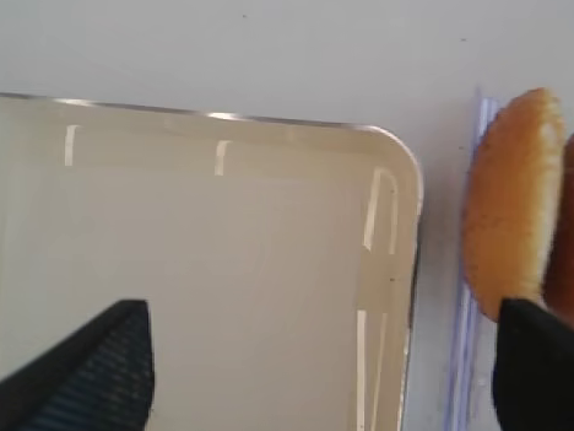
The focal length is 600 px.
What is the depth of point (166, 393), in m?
0.315
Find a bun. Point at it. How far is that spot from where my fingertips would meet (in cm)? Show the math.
Where the fingertips would meet: at (322, 338), depth ≈ 12.2 cm
Bun: at (510, 209), depth ≈ 19.7 cm
Forward = object depth - fingertip depth = 19.7 - 12.2 = 7.5 cm
Right of the fingertips ≈ 6.1 cm
Down from the fingertips ≈ -2.7 cm
Distance = √(forward² + right² + down²) = √(7.5² + 6.1² + (-2.7)²) = 10.0 cm
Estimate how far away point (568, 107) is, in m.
0.282
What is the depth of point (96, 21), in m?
0.331
